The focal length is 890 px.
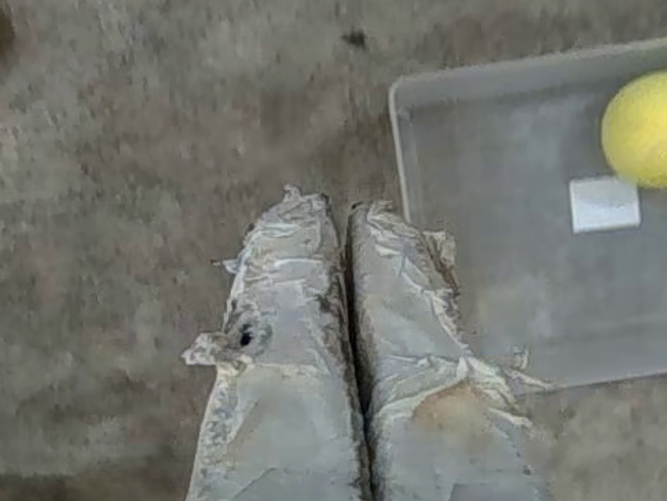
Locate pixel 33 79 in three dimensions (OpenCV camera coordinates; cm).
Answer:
(-19.1, -10.8, 55.3)

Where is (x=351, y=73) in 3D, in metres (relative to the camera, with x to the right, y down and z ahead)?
(0.009, -0.108, 0.557)

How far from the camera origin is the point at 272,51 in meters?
0.555

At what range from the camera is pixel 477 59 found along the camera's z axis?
0.557m

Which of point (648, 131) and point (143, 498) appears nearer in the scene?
point (648, 131)

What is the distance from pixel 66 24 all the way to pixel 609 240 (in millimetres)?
363

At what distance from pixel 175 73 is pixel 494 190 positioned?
211 millimetres

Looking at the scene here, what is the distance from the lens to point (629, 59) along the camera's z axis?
1.671 feet

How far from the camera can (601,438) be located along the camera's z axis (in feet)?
1.874

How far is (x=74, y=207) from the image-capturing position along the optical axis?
0.558 meters

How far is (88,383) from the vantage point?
0.564 meters

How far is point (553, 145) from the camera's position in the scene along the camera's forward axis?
55.3 centimetres

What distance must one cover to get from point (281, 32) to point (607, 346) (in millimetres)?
278

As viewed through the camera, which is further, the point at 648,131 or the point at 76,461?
the point at 76,461

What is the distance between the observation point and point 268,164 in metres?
0.559

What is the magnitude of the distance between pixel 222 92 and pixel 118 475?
25.6 cm

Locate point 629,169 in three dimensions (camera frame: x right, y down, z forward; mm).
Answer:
(164, -44, 517)

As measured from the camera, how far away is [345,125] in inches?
21.98

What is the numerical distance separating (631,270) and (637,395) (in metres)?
0.080

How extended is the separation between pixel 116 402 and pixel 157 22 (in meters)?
0.243
